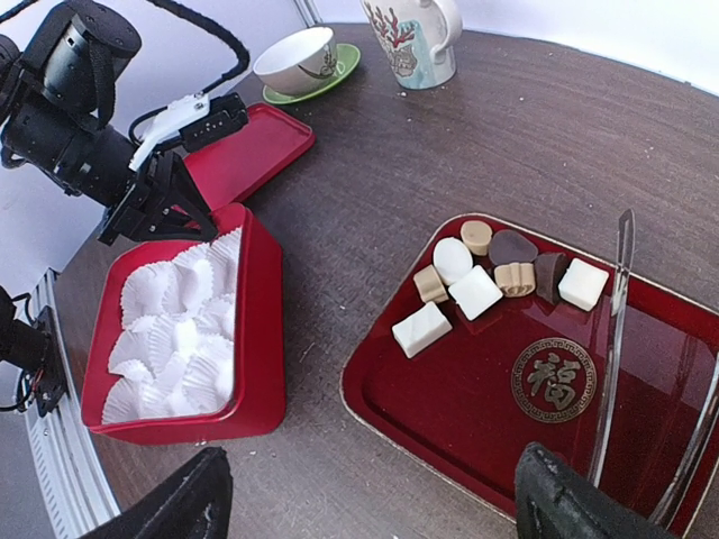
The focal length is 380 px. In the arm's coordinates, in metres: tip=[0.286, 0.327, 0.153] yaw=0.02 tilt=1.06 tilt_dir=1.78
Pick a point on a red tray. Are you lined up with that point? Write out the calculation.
Red tray: pixel (445, 404)
Going straight down, the gripper lands at: (447, 484)
Offset right in the picture ≈ 0.003 m
Offset up in the picture ≈ 0.052 m
Picture right, in the arm's axes = (cos(yaw), sin(yaw)) = (cos(0.02), sin(0.02)) = (1.000, 0.020)
Picture up, in the arm's axes = (-sin(yaw), cos(yaw)) = (-0.020, 1.000)
Move = offset right × picture right + offset up × picture up = 0.003 × (1.000, 0.020) + 0.052 × (-0.020, 1.000) = (0.002, 0.052) m
Target = tip + move = (0.286, 0.327) + (0.002, 0.052) = (0.288, 0.379) m
Length of the move = √(0.002² + 0.052²) = 0.052 m
Lined up (within 0.02 m)? 0.052 ≥ 0.02, so no
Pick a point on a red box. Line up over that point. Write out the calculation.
Red box: pixel (253, 412)
Going straight down, the gripper lands at: (447, 484)
Offset right in the picture ≈ -0.117 m
Offset up in the picture ≈ 0.048 m
Picture right, in the arm's axes = (cos(yaw), sin(yaw)) = (cos(0.02), sin(0.02)) = (1.000, 0.020)
Picture up, in the arm's axes = (-sin(yaw), cos(yaw)) = (-0.020, 1.000)
Move = offset right × picture right + offset up × picture up = -0.117 × (1.000, 0.020) + 0.048 × (-0.020, 1.000) = (-0.118, 0.046) m
Target = tip + move = (0.286, 0.327) + (-0.118, 0.046) = (0.168, 0.373) m
Length of the move = √((-0.118)² + 0.046²) = 0.127 m
Lined up before the move (within 0.02 m)? 0.127 ≥ 0.02, so no
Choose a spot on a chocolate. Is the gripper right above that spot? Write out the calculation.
Chocolate: pixel (551, 264)
Going straight down, the gripper lands at: (447, 484)
Offset right in the picture ≈ 0.085 m
Offset up in the picture ≈ 0.121 m
Picture right, in the arm's axes = (cos(yaw), sin(yaw)) = (cos(0.02), sin(0.02)) = (1.000, 0.020)
Picture up, in the arm's axes = (-sin(yaw), cos(yaw)) = (-0.020, 1.000)
Move = offset right × picture right + offset up × picture up = 0.085 × (1.000, 0.020) + 0.121 × (-0.020, 1.000) = (0.083, 0.123) m
Target = tip + move = (0.286, 0.327) + (0.083, 0.123) = (0.369, 0.450) m
Length of the move = √(0.083² + 0.123²) = 0.148 m
Lined up (within 0.02 m)? 0.148 ≥ 0.02, so no
